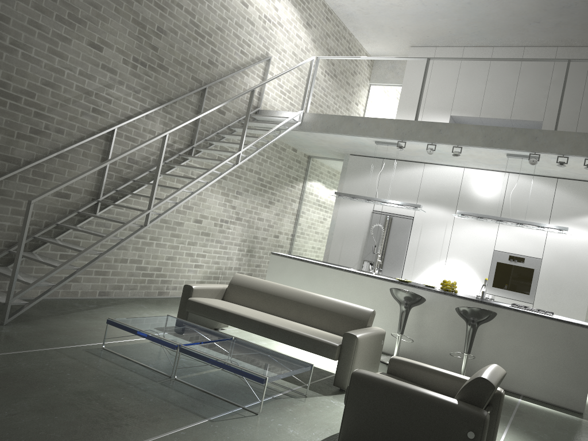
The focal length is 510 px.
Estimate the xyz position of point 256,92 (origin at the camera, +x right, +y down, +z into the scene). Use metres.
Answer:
(-0.64, -2.18, 8.68)

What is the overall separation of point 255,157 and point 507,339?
502cm

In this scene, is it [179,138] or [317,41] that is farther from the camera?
[317,41]

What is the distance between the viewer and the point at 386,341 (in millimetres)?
6815

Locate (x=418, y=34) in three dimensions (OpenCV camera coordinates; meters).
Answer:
(2.63, -3.94, 10.76)

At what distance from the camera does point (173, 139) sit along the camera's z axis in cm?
716

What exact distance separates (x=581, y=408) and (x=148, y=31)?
22.4ft

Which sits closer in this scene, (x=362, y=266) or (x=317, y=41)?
(x=362, y=266)

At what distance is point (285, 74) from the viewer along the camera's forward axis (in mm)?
9358

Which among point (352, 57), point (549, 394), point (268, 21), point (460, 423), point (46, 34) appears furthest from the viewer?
point (268, 21)

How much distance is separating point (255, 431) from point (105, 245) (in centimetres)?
394

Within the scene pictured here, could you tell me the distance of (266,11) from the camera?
855cm

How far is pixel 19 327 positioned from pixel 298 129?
17.0ft

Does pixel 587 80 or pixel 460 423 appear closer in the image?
pixel 460 423

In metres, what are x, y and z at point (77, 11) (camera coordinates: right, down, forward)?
(-2.38, -2.29, 5.58)

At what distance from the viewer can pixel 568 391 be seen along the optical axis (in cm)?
576

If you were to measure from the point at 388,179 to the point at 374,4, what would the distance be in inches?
140

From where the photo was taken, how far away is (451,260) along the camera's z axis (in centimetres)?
839

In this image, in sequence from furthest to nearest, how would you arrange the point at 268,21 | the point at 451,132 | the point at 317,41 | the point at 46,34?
1. the point at 317,41
2. the point at 268,21
3. the point at 451,132
4. the point at 46,34

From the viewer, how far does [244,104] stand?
27.7 ft

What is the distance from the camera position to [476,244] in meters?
8.25

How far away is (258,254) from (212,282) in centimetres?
135

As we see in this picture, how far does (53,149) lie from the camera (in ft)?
18.4
